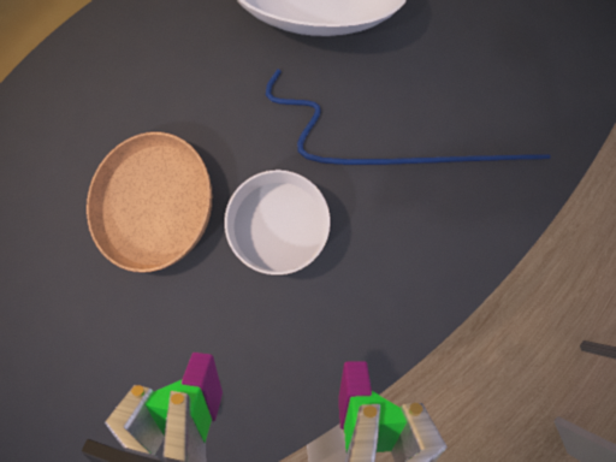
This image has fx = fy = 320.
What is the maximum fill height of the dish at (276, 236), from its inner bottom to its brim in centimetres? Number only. 2.9
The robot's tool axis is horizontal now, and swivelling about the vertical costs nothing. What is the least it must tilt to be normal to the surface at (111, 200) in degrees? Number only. 90
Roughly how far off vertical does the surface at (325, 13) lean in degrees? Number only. 90
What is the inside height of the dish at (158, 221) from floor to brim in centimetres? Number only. 1.9
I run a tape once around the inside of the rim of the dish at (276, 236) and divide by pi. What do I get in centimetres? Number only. 7.4
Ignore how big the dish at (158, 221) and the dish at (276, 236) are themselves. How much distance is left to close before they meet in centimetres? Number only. 1.7
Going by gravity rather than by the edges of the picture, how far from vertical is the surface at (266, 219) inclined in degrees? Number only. 90
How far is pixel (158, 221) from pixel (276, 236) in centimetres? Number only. 10.3
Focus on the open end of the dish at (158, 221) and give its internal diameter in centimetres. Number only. 11.4
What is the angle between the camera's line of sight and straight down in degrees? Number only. 7
